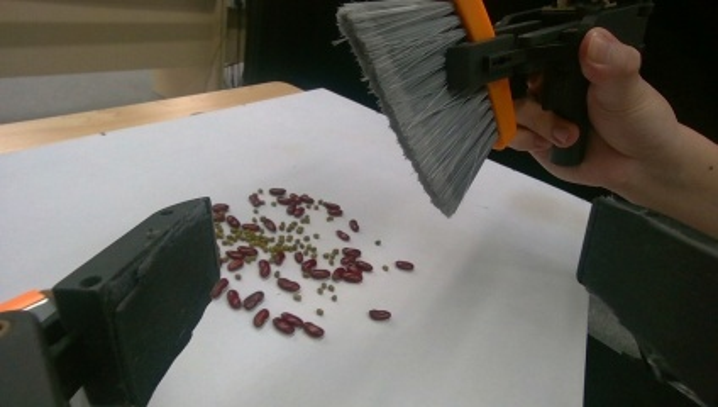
Q: Could you estimate how much farther point x=334, y=72 is from the camera than point x=412, y=380 in cm? No need to be exact.
A: 97 cm
Q: Between point x=392, y=239 and point x=207, y=33, which is nearer the lens?
A: point x=392, y=239
Q: whats closer to the camera point x=298, y=55 or point x=195, y=183
A: point x=195, y=183
Q: What is the direct line distance between point x=334, y=72 and point x=412, y=380 in cm? No need to be exact.
A: 112 cm
Q: How far off is point x=51, y=124 from whoever took this picture in cm? No need to be exact.
A: 42 cm
Q: distance from point x=195, y=183 to point x=51, y=124 in cm? No need to be exact.
A: 22 cm
